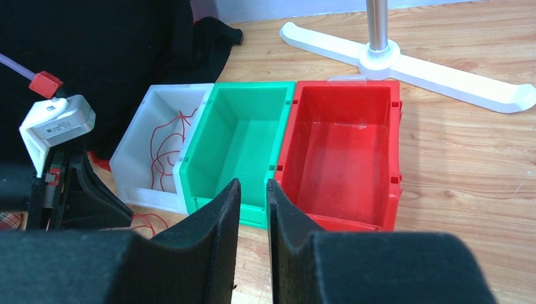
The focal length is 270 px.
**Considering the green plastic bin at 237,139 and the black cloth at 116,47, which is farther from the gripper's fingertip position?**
the black cloth

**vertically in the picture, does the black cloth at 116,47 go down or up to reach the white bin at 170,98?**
down

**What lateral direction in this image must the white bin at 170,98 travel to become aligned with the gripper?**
right

